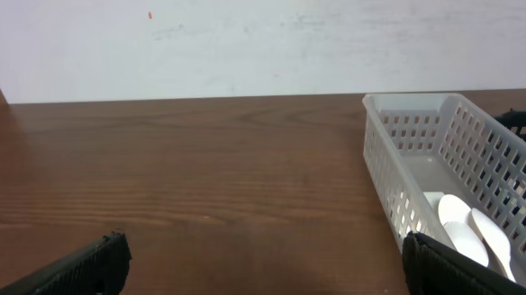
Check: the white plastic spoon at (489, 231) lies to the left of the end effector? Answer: Nope
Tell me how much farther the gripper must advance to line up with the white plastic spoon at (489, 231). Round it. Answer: About 14 centimetres
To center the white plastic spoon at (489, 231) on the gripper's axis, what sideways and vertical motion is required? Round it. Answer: Right 22 centimetres; down 12 centimetres
